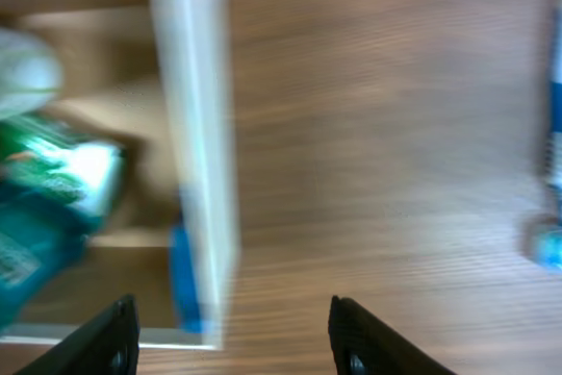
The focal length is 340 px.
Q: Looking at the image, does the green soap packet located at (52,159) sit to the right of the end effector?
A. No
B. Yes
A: A. No
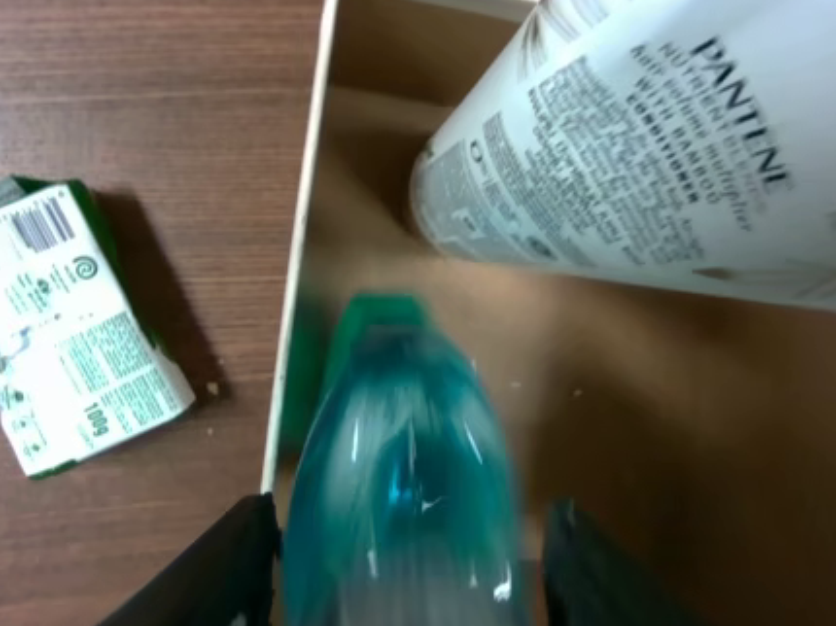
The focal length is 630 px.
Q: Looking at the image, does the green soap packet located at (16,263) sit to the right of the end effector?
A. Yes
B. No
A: B. No
